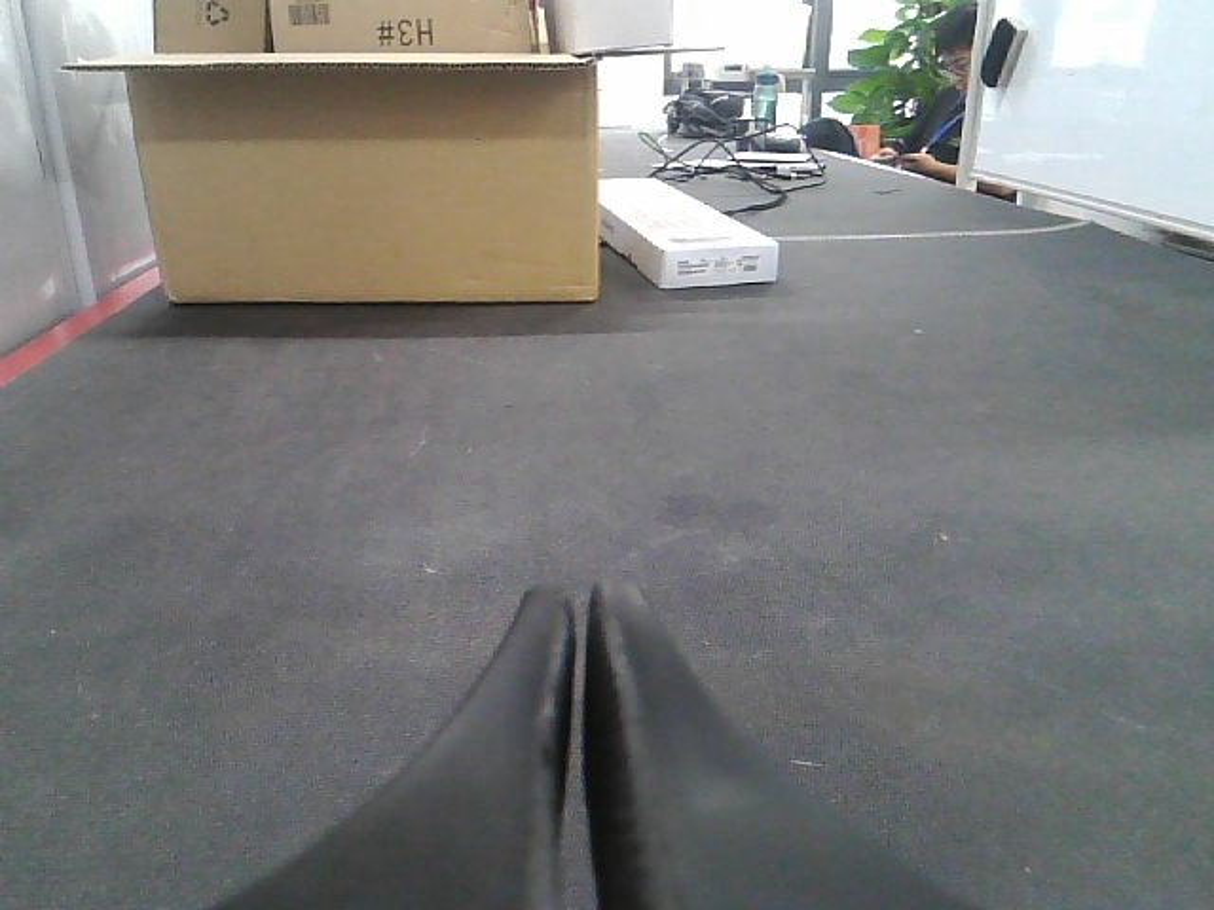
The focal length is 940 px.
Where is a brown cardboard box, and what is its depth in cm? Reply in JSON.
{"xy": [310, 175], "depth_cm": 92.0}
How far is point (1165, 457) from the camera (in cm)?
60.8
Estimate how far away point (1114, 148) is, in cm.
137.5
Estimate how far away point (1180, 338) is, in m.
0.851
